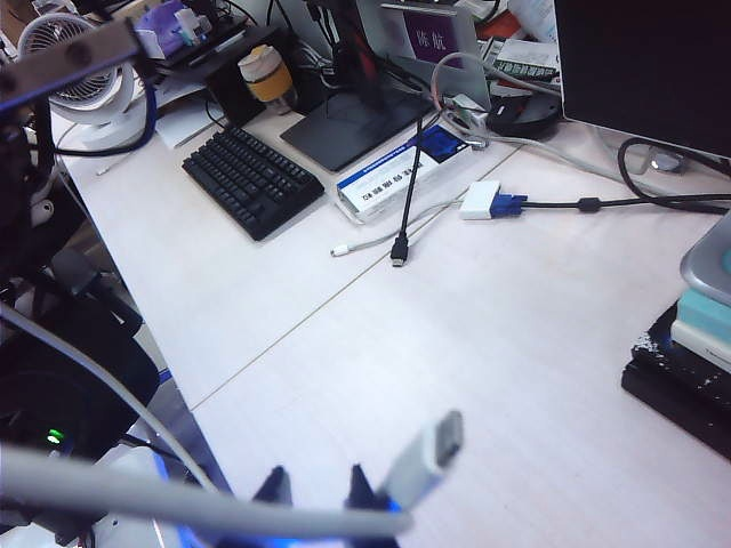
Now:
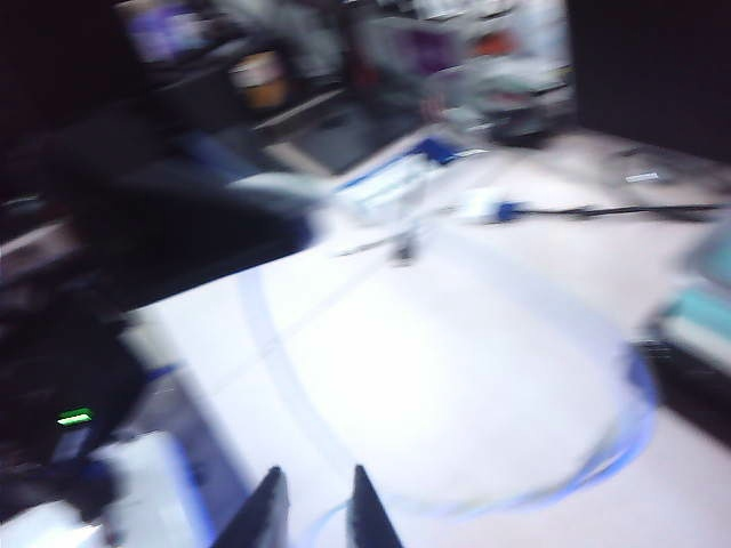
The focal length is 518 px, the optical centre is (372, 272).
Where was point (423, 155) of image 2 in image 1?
[422, 149]
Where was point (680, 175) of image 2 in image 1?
[689, 163]
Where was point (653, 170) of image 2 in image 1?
[661, 159]
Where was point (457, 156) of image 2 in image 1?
[457, 149]
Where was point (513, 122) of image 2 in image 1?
[516, 110]
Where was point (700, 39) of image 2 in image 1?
[695, 22]
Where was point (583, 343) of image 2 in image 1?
[583, 347]
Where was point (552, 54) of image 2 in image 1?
[554, 37]
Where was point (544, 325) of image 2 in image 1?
[542, 329]
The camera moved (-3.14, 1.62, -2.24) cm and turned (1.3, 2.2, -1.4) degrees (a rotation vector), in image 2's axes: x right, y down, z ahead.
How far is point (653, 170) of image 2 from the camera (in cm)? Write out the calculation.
In image 1: (661, 159)
Lens distortion: small
Without the rotation = (661, 159) rotated by (-1.3, -2.2, 1.4) degrees = (637, 180)
Shift in x = 637 - 653 = -16 px
Pixels from centre = 637 - 372 = 265 px
Depth = (focal length × move right - pixels from centre × move ahead) / shift = (518 × (-3.14) - 265 × (-2.24)) / (-16) = (-1626.52 - (-593.6)) / (-16) = -1032.92 / (-16) = 64.6 cm
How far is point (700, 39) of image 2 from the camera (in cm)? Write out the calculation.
In image 1: (695, 22)
Lens distortion: small
Without the rotation = (695, 22) rotated by (-1.3, -2.2, 1.4) degrees = (671, 49)
Shift in x = 671 - 700 = -29 px
Pixels from centre = 671 - 372 = 299 px
Depth = (focal length × move right - pixels from centre × move ahead) / shift = (518 × (-3.14) - 299 × (-2.24)) / (-29) = (-1626.52 - (-669.76)) / (-29) = -956.76 / (-29) = 33.0 cm
